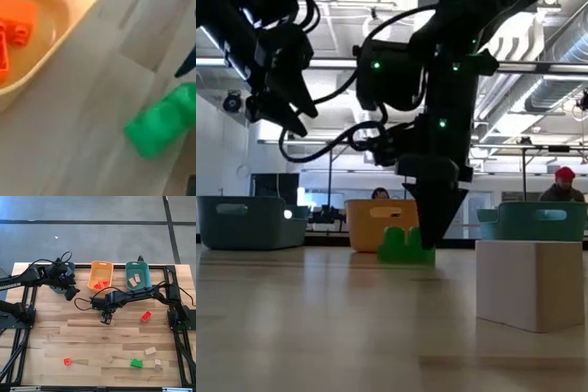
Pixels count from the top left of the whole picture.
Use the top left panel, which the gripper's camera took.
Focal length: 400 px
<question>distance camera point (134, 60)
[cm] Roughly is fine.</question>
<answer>The camera is 35 centimeters from point (134, 60).</answer>
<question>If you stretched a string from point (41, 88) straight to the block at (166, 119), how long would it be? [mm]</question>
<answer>approx 98 millimeters</answer>
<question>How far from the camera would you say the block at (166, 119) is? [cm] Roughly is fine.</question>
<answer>It's 30 centimeters away.</answer>
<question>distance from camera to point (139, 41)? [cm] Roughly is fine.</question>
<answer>36 centimeters from the camera.</answer>
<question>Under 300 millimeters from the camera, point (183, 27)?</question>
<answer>No.</answer>
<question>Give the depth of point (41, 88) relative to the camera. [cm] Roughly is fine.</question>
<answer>Around 31 centimeters.</answer>
